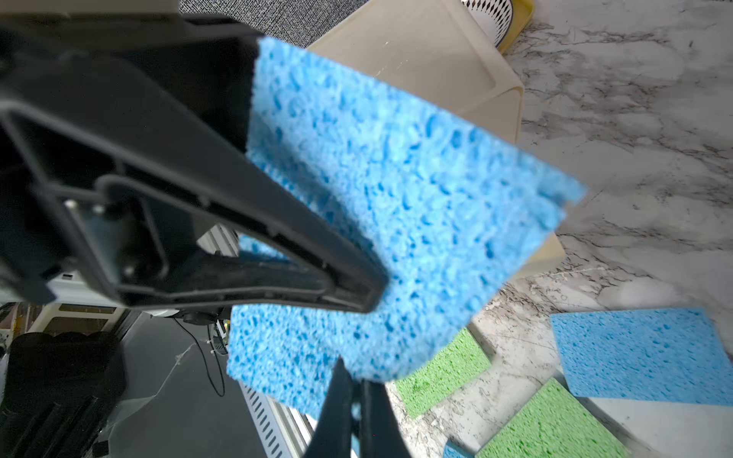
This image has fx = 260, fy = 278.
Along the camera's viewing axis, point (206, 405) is forty-nine centimetres out.
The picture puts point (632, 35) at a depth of thirty-seven centimetres.
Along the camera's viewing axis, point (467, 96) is twenty centimetres out.
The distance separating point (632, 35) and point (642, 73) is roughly seven centimetres.
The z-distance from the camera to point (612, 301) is twenty-eight centimetres.
